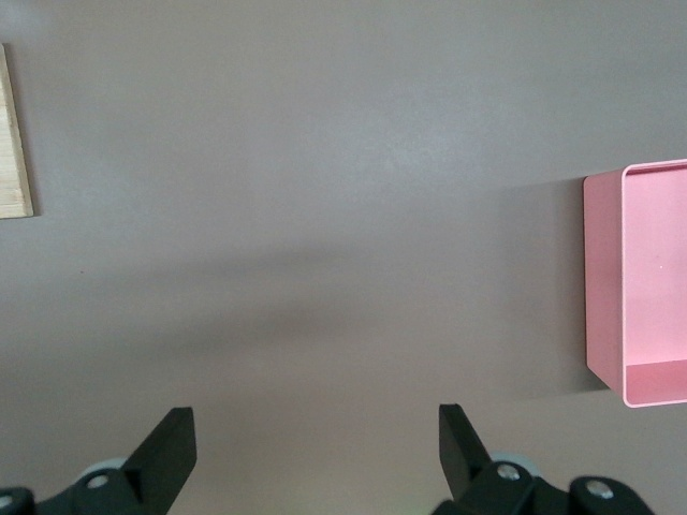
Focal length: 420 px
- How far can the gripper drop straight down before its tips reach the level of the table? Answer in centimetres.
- 46.1 cm
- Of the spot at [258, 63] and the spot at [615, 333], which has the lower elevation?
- the spot at [258, 63]
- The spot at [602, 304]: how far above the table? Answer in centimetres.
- 4.8 cm
